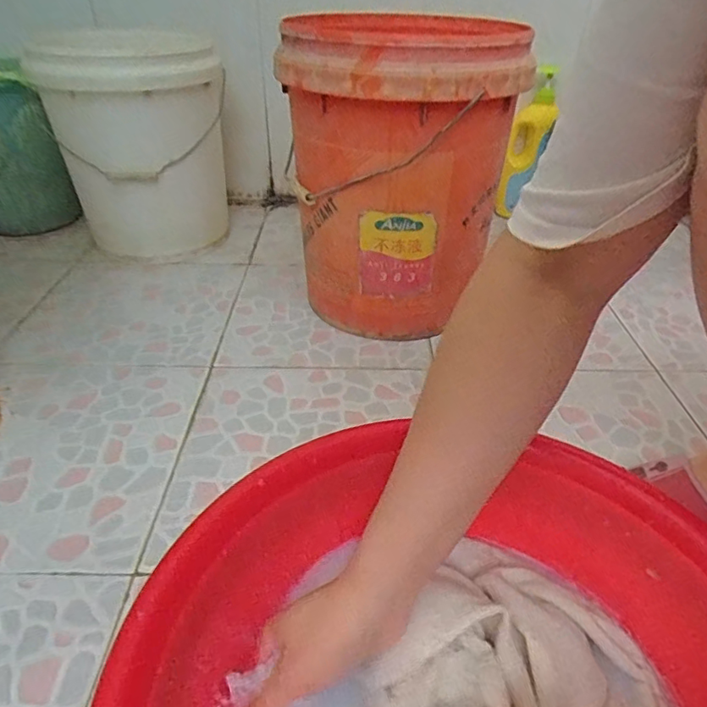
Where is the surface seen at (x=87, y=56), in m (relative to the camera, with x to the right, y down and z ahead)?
(-0.333, -0.372, 0.677)

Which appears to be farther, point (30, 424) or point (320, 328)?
point (320, 328)

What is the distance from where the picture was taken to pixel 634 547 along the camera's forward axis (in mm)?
361

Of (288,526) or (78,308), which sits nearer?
(288,526)

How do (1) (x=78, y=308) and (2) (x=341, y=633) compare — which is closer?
(2) (x=341, y=633)

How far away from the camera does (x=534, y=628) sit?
345 mm

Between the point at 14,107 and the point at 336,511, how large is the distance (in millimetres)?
776

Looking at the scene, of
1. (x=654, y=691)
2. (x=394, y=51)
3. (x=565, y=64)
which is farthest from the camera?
(x=565, y=64)

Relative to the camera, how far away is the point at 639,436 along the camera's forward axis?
0.59 m

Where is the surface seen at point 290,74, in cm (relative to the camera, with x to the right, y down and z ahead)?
(-6.7, -30.1, 57.9)

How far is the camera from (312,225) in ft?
2.28

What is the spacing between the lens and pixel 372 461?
40.1 cm

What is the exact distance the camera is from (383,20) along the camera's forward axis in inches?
29.37

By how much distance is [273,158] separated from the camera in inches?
41.93

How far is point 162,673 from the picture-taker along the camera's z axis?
0.913 ft

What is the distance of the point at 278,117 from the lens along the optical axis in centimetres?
99.0

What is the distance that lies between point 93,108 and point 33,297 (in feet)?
0.94

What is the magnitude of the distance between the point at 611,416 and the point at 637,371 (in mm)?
114

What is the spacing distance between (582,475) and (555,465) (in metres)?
0.02

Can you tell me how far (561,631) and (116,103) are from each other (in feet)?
2.58

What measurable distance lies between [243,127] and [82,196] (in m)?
0.45

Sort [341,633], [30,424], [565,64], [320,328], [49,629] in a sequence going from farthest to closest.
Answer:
[565,64] > [320,328] > [30,424] > [49,629] > [341,633]

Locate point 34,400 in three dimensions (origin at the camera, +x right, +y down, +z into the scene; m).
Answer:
(-0.370, 0.055, 0.619)
